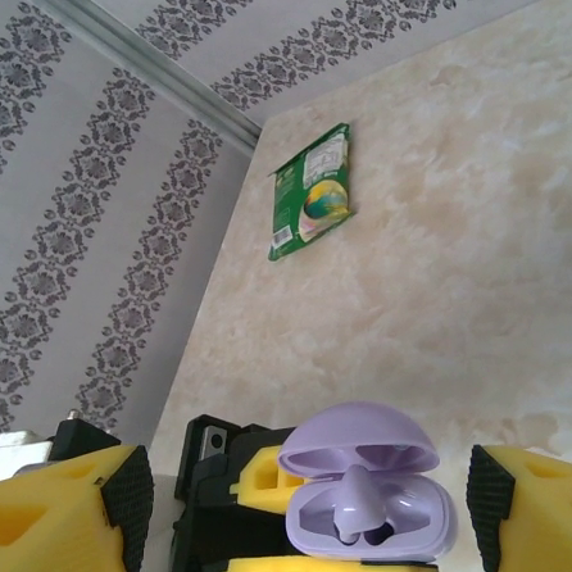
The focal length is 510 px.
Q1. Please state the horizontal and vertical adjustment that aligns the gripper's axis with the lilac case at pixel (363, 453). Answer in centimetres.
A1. Right 1.6 cm, down 3.6 cm.

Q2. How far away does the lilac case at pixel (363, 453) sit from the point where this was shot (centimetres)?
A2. 14.6 cm.

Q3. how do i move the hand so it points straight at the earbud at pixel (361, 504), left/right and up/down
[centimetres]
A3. Right 1.4 cm, down 4.1 cm.

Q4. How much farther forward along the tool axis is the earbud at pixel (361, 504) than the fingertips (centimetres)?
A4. 2.7 cm.

